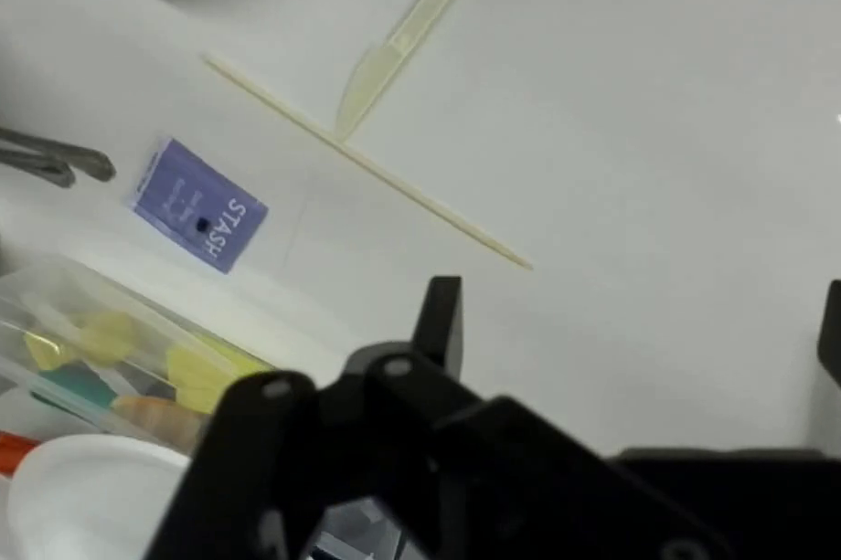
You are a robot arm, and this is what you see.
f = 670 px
Where in the image do you see the desk, and how far from the camera (in centimeters)?
Answer: 654,130, 34.5 centimetres
Does this frame include the knife? Reply YES or NO.
Answer: YES
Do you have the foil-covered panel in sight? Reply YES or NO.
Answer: NO
Is there a chopstick in view? Reply YES or NO.
Answer: YES
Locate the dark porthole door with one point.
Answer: dark porthole door not found
Is there a purple packet in this image? Reply YES or NO.
Answer: YES
